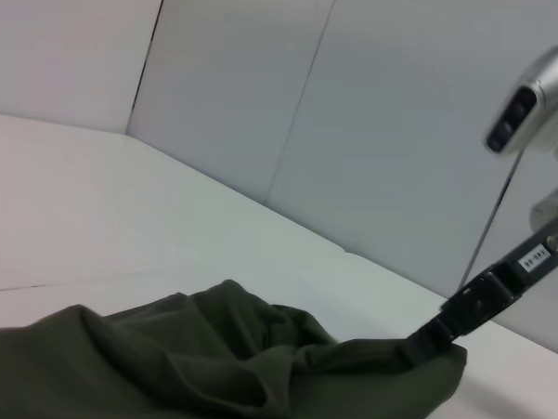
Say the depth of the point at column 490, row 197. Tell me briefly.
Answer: It's about 84.4 centimetres away.
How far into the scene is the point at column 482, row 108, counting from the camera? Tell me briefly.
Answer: About 84.5 centimetres.
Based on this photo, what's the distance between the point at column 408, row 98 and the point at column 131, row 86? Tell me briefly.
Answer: Roughly 57.5 centimetres.
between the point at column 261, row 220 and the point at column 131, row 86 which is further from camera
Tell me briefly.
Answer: The point at column 131, row 86.
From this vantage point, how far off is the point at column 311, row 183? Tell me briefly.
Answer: Estimated at 99.4 centimetres.
